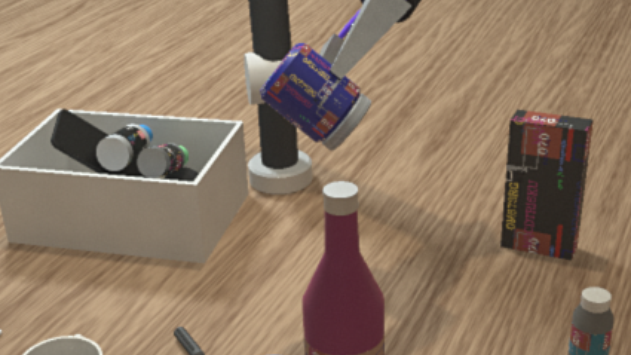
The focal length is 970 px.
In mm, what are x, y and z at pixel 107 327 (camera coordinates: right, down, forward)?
(-257, 185, 1181)

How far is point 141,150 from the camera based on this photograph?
1379 mm

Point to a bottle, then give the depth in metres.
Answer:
[162,159], 1.313 metres

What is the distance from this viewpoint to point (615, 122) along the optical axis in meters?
1.656

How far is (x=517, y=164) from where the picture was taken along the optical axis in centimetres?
125.4

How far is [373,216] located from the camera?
140.5cm

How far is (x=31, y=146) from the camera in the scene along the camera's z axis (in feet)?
4.630

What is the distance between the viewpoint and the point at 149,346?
45.03 inches

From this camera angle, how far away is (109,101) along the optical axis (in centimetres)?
182.4

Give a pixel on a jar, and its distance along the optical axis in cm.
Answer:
(315, 97), 99.5 cm

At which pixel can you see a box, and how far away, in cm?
(545, 183), 124.9 cm

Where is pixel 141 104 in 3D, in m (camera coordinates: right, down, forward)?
(-0.323, -0.135, 1.805)

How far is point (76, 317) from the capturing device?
120.3cm
